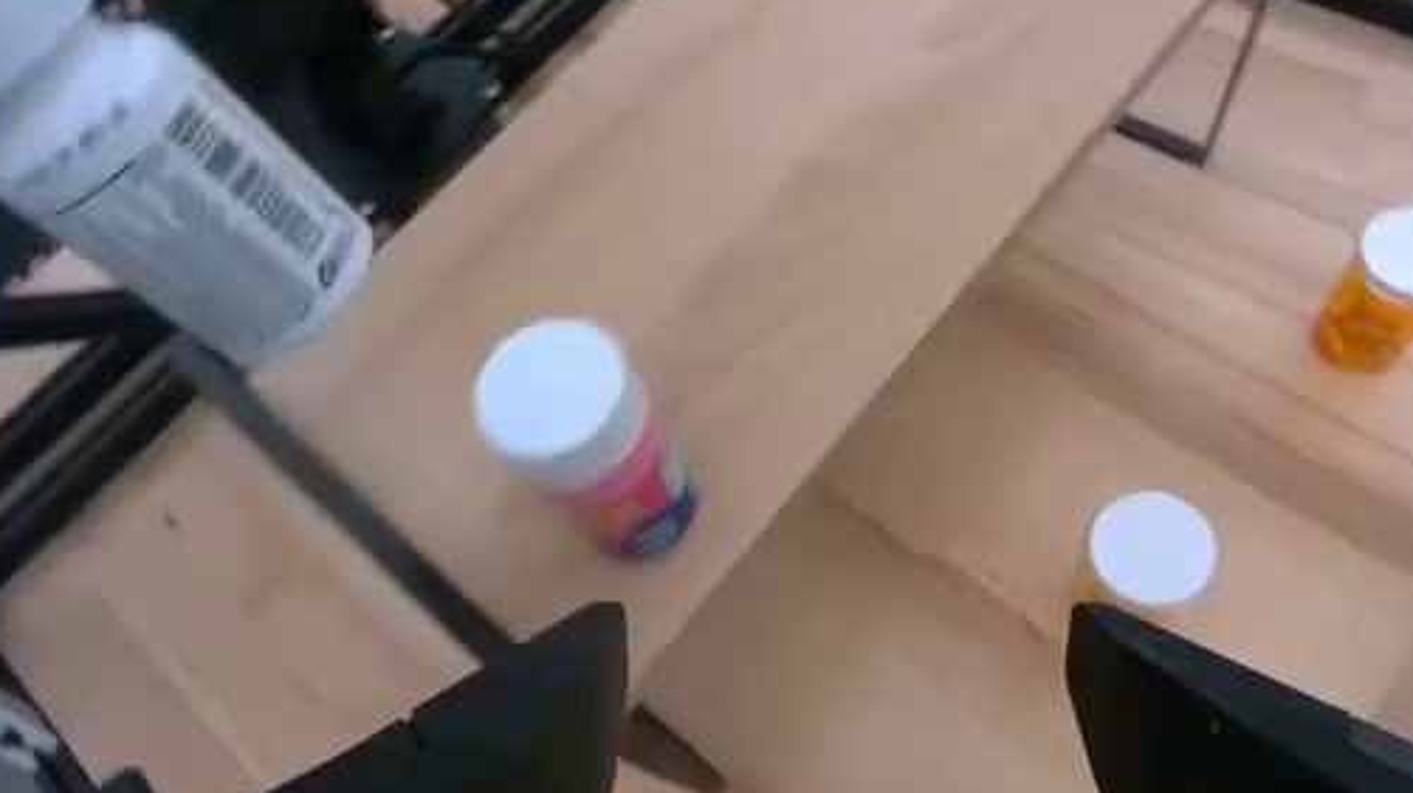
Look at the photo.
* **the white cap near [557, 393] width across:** 4.2 centimeters.
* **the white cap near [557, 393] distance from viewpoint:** 21.8 centimeters.
